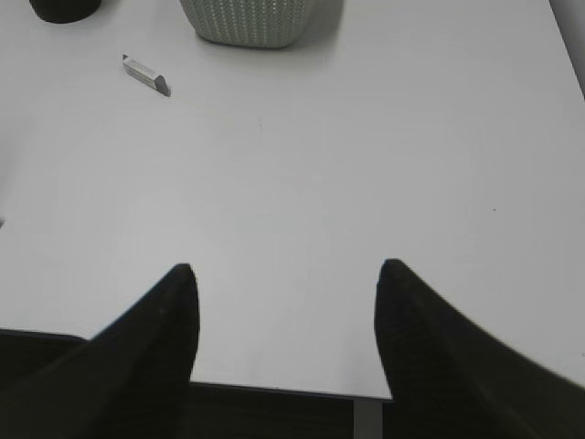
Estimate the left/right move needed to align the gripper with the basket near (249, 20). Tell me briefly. Roughly 3.2 cm left for the basket.
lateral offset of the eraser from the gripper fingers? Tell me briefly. Approximately 13.4 cm left.
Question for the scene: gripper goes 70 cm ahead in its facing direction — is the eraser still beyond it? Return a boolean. false
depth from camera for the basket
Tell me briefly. Depth: 44.2 cm.
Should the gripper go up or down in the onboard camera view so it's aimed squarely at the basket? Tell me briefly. Direction: up.
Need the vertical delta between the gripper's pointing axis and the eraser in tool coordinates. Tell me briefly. 0.5 cm up relative to the gripper axis.
